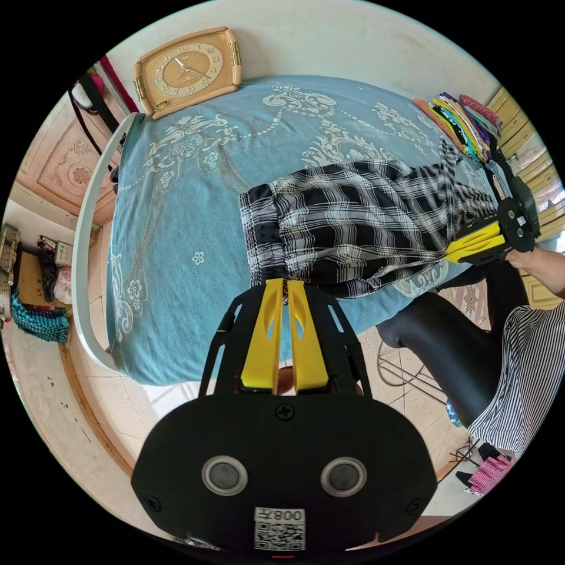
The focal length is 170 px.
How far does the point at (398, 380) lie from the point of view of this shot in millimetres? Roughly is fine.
~871 mm
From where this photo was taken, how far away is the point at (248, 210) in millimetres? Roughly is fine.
~254 mm
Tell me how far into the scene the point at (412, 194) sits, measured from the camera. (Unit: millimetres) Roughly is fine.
~295 mm
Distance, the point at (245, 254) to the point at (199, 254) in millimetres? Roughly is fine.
~88 mm
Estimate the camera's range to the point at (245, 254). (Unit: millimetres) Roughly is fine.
~283 mm
